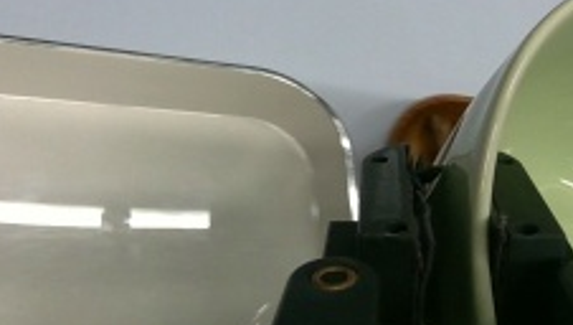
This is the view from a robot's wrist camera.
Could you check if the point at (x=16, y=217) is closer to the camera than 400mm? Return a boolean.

true

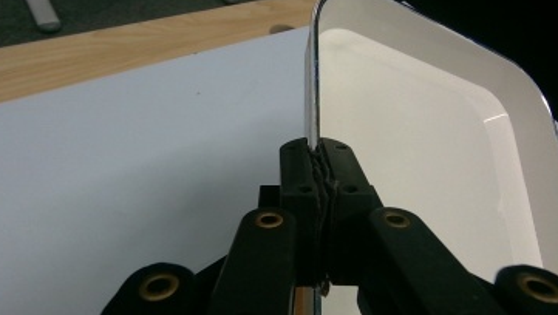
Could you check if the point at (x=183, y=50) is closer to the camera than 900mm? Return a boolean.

true

